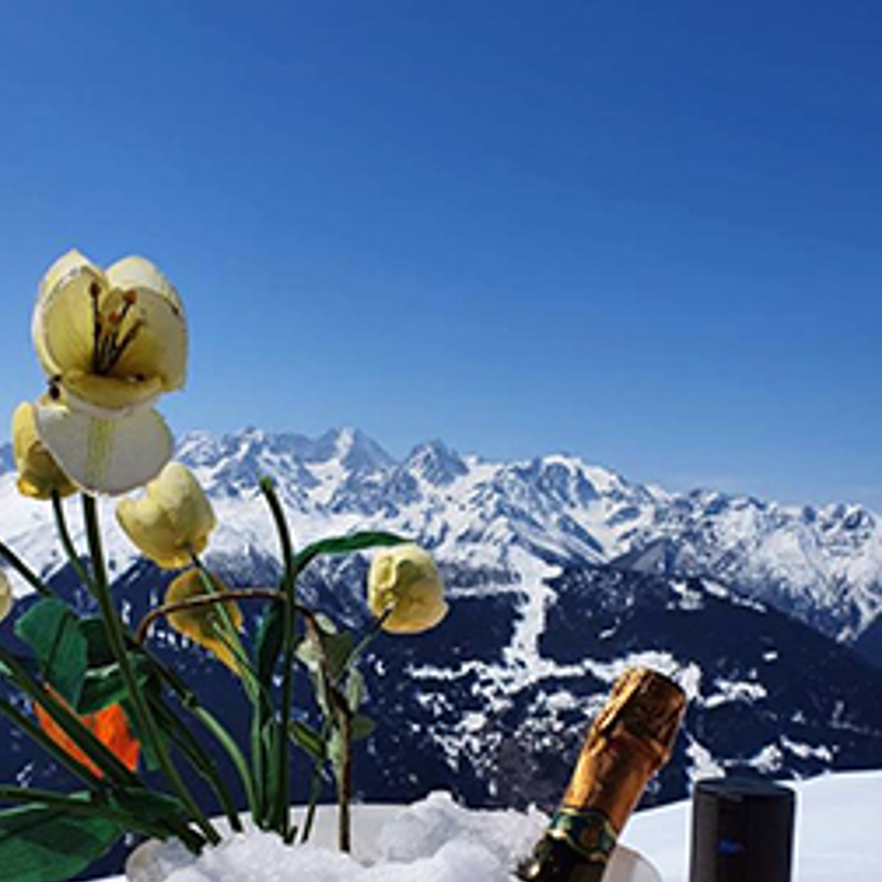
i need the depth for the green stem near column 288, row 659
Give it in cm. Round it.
It's about 89 centimetres away.
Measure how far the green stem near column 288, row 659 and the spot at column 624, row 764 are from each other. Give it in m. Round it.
Just about 0.15 metres.
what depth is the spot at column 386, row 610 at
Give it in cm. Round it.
It's roughly 97 centimetres from the lens.
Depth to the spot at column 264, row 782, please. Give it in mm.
Roughly 936 millimetres.
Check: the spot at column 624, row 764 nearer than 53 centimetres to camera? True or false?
False
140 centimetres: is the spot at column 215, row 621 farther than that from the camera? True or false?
False
